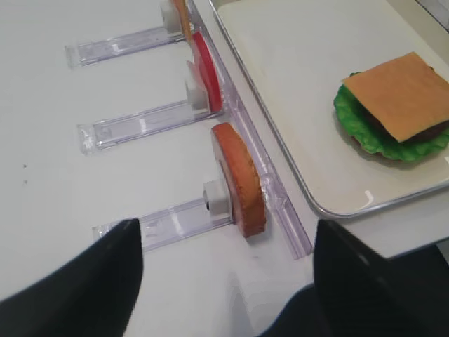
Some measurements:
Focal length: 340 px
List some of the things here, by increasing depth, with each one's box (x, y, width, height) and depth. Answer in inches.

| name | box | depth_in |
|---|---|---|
| clear acrylic rack | [93, 1, 219, 258] | 12.8 |
| orange cheese slice | [344, 53, 105, 89] | 13.0 |
| red tomato slice | [192, 32, 30, 81] | 13.1 |
| brown burger patty | [364, 110, 85, 34] | 13.1 |
| green lettuce | [334, 85, 115, 77] | 14.2 |
| metal tray | [210, 0, 239, 218] | 17.1 |

